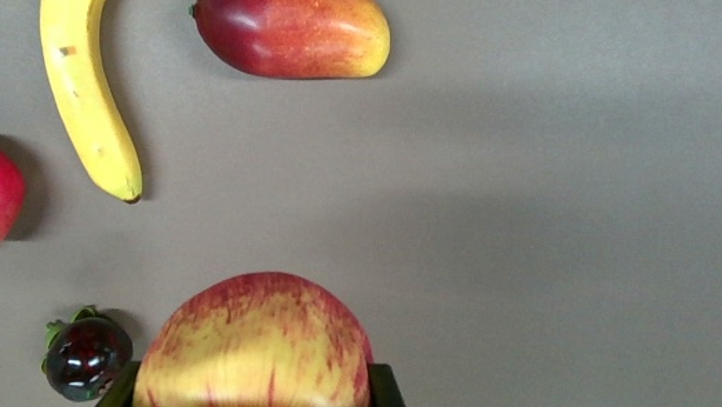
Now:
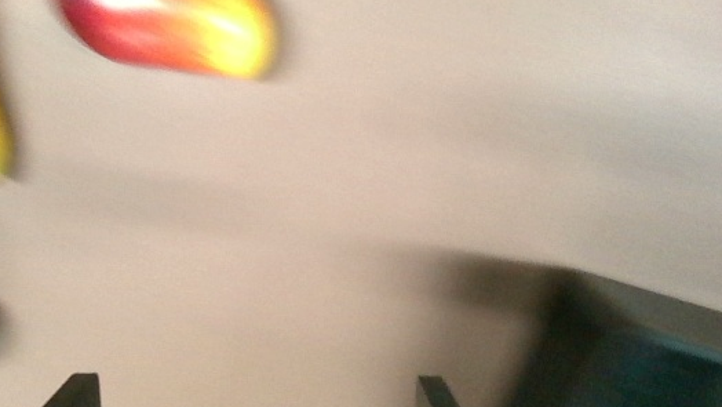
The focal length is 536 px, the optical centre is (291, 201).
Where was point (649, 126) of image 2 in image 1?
[702, 73]
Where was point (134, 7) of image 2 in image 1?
[286, 24]
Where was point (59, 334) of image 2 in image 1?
hidden
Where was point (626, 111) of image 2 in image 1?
[682, 63]
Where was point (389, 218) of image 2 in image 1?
[494, 183]
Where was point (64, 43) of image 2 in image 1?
[189, 68]
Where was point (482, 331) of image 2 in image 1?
[583, 269]
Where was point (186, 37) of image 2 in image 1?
[330, 45]
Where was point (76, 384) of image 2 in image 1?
on the gripper
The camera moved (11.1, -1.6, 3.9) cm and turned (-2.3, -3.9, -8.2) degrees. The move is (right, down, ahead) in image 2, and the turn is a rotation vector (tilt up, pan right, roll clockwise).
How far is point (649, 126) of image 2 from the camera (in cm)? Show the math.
Same point in image 1: (702, 73)
Lens distortion: small
With the camera's turn undone = (702, 73) rotated by (2.3, 3.9, 8.2) degrees = (784, 109)
Shift in x = 784 - 649 = 135 px
Pixels from centre = 784 - 291 = 493 px
Depth = (focal length * move right - pixels from centre * move ahead) / shift = (536 * 11.1 - 493 * 3.9) / 135 = (5949.6 - 1922.7) / 135 = 4026.9 / 135 = 29.8 cm
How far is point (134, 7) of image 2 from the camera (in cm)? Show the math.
Same point in image 1: (286, 24)
Lens distortion: small
With the camera's turn undone = (286, 24) rotated by (2.3, 3.9, 8.2) degrees = (350, 3)
Shift in x = 350 - 134 = 216 px
Pixels from centre = 350 - 291 = 59 px
Depth = (focal length * move right - pixels from centre * move ahead) / shift = (536 * 11.1 - 59 * 3.9) / 216 = (5949.6 - 230.1) / 216 = 5719.5 / 216 = 26.5 cm
